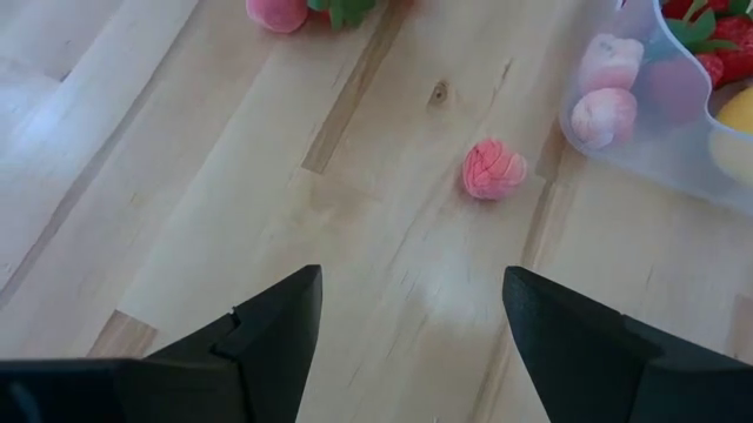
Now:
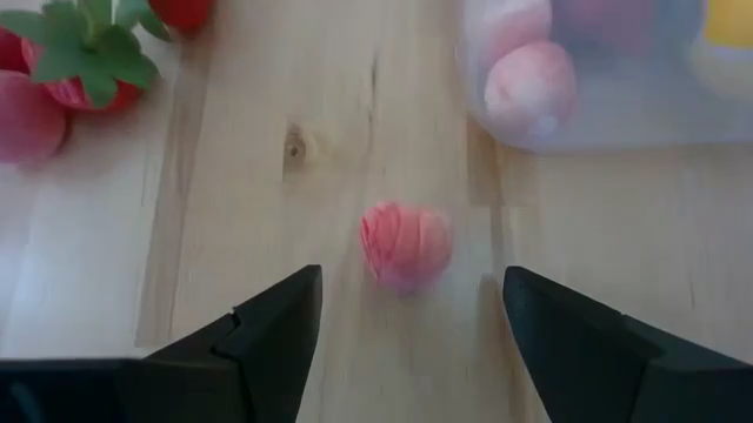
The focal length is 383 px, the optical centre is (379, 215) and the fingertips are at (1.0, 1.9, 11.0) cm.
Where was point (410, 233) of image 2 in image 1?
[503, 162]
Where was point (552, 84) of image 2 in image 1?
[619, 116]
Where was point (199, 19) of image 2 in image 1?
out of view
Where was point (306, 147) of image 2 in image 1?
[447, 95]
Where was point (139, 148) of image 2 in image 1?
[342, 52]
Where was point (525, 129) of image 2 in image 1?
[590, 137]
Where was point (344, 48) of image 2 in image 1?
[494, 45]
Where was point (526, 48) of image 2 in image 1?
[612, 90]
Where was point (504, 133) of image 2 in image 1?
[574, 135]
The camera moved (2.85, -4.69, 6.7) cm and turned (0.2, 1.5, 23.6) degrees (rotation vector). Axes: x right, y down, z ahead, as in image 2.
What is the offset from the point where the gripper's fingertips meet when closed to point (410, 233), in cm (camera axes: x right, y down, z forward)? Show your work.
Match in image 1: (503, 162)
Lens distortion: small
Without the rotation = (503, 162) rotated by (-0.2, -1.5, -23.6) degrees = (461, 121)
Parallax in y = 121 - 233 = -112 px
Pixels from centre = 121 - 215 = -94 px
Depth = (focal length × move down - pixels from centre × move ahead) / parallax = (383 × (-4.69) - (-94) × 6.7) / (-112) = (-1796.27 - (-629.8)) / (-112) = -1166.47 / (-112) = 10.4 cm
Right of the camera = (x - centre x) × depth / focal length = (410 - 379) × 10.4 / 383 = 0.8 cm
Down from the camera = (y - centre y) × depth / focal length = (233 - 215) × 10.4 / 383 = 0.5 cm
From the fingertips = (right, down, depth) - fingertips = (0.8, 0.5, 10.4) - (1.0, 1.9, 11.0) = (-0.2, -1.4, -0.6) cm
Between the fingers? maybe
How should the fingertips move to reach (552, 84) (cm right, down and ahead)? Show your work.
Match in image 1: (619, 116)
Lens distortion: small
Without the rotation = (619, 116) rotated by (-0.2, -1.5, -23.6) degrees = (547, 34)
Parallax in y = 34 - 84 = -50 px
Pixels from centre = 34 - 215 = -181 px
Depth = (focal length × move down - pixels from centre × move ahead) / parallax = (383 × (-4.69) - (-181) × 6.7) / (-50) = (-1796.27 - (-1212.7)) / (-50) = -583.57 / (-50) = 11.7 cm
Right of the camera = (x - centre x) × depth / focal length = (552 - 379) × 11.7 / 383 = 5.3 cm
Down from the camera = (y - centre y) × depth / focal length = (84 - 215) × 11.7 / 383 = -4.0 cm
From the fingertips = (right, down, depth) - fingertips = (5.3, -4.0, 11.7) - (1.0, 1.9, 11.0) = (4.3, -5.9, 0.7) cm
Between the fingers? no
